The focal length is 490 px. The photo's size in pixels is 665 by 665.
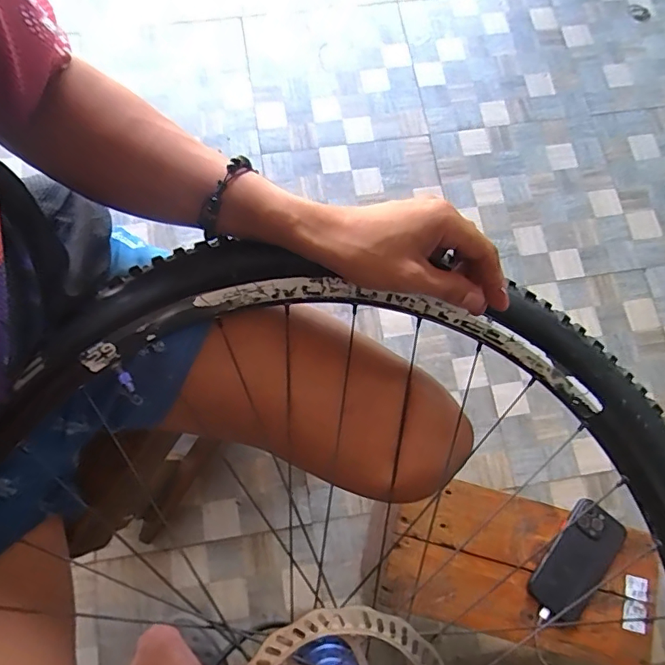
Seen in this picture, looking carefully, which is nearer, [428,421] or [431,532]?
[428,421]

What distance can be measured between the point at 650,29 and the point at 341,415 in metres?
1.529

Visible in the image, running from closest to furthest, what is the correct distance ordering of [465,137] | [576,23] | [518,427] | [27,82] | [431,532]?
[27,82], [431,532], [518,427], [465,137], [576,23]

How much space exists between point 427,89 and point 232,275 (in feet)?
3.433

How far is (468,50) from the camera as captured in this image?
4.060ft

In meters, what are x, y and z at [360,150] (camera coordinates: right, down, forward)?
(0.069, -0.444, 1.172)

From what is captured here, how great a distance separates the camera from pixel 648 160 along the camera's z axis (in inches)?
45.83

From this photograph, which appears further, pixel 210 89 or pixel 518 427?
pixel 210 89

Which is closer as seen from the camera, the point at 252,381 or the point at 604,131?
the point at 252,381

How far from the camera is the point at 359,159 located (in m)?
1.178

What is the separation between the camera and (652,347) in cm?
107.7

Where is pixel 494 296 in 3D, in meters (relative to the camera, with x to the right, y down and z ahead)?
(0.128, -0.028, 0.385)

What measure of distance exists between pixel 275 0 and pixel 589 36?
831 mm

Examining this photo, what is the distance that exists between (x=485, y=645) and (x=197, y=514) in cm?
58.3

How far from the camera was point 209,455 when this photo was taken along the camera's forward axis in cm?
96.2

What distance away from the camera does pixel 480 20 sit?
1.269 m

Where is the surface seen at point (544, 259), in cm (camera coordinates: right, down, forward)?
(49.1, -17.0, 112.9)

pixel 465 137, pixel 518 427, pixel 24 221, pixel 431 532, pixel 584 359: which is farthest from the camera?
pixel 465 137

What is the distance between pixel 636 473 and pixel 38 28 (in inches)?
22.28

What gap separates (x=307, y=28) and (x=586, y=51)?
734 mm

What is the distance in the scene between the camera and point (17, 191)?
1.165 feet

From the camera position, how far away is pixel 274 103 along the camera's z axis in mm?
1195

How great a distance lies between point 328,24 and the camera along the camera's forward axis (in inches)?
48.78
